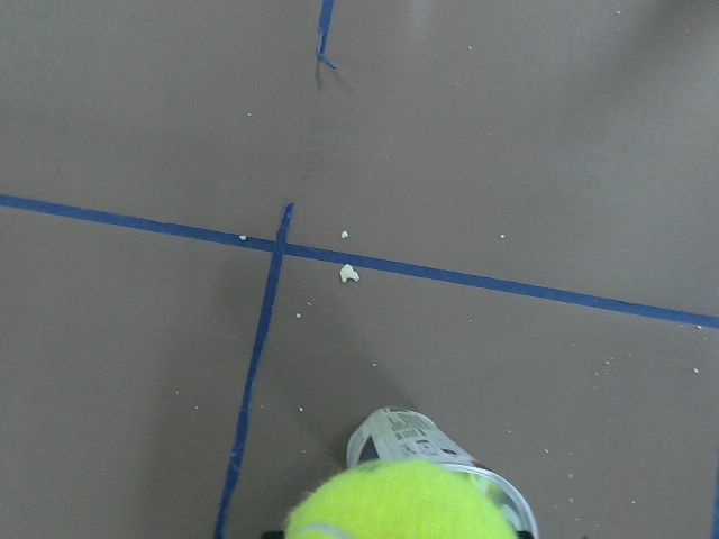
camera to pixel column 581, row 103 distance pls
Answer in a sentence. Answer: I'd say 18.4 inches.
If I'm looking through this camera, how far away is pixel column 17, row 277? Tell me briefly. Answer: Depth: 16.9 inches.
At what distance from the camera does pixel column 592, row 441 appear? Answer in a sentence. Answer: I'd estimate 17.1 inches.
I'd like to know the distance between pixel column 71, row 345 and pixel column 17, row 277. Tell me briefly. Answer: Best guess: 2.9 inches.
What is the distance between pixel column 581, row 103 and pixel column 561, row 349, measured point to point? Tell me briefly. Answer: Roughly 8.7 inches in a straight line.
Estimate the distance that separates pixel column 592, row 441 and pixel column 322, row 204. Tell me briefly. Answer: About 11.8 inches, straight-line.
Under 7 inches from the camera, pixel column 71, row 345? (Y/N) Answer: N
